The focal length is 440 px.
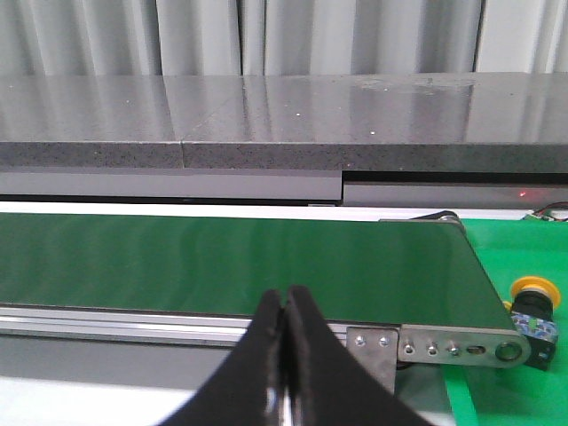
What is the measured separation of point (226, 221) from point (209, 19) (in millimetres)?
790

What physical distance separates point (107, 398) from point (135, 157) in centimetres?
35.2

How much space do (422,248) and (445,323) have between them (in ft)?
0.328

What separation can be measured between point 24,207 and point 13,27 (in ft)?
2.277

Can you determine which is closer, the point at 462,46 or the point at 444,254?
the point at 444,254

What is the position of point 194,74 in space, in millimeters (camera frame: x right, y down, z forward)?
(-225, -334, 1139)

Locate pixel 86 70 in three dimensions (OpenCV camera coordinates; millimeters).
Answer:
(-512, -347, 1158)

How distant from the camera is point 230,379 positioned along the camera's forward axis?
0.073 m

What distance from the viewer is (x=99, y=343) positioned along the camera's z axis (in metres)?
0.380

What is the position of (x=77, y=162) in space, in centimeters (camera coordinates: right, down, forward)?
(-28.5, -5.6, 61.5)

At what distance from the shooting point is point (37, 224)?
17.34 inches

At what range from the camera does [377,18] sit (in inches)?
41.93

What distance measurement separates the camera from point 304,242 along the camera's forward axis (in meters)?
0.392

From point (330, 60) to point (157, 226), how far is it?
0.809 m

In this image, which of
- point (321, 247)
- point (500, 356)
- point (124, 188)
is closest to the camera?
point (500, 356)

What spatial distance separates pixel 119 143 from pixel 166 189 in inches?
3.61

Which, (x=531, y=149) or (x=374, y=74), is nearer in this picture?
(x=531, y=149)

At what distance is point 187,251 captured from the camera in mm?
383

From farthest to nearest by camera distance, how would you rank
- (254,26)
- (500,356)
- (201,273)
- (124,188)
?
1. (254,26)
2. (124,188)
3. (201,273)
4. (500,356)

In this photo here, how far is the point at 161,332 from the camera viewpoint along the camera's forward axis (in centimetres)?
31.2

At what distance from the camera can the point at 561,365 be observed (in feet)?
1.129

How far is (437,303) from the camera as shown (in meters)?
0.309
